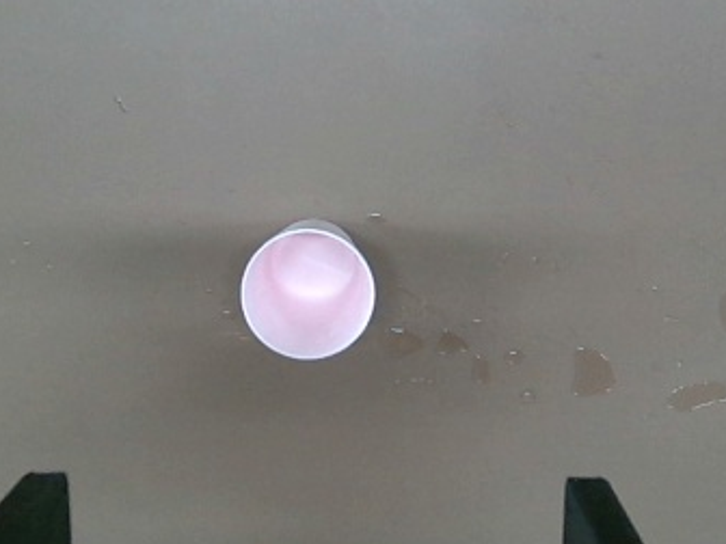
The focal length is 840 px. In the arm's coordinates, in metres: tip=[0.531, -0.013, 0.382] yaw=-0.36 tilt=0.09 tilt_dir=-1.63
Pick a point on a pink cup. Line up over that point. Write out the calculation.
Pink cup: pixel (307, 283)
Where the gripper would land: (342, 170)
Gap right in the picture ≈ -0.023 m
Gap up in the picture ≈ -0.074 m
Picture right, in the arm's axes = (cos(yaw), sin(yaw)) = (cos(-0.36), sin(-0.36)) = (0.936, -0.352)
Picture up, in the arm's axes = (-sin(yaw), cos(yaw)) = (0.352, 0.936)
Move = gap right × picture right + gap up × picture up = -0.023 × (0.936, -0.352) + (-0.074) × (0.352, 0.936) = (-0.048, -0.061) m
Target = tip + move = (0.531, -0.013) + (-0.048, -0.061) = (0.483, -0.074) m
Distance to move = √((-0.048)² + (-0.061)²) = 0.078 m
Lined up to begin with (within 0.02 m)? 0.078 ≥ 0.02, so no
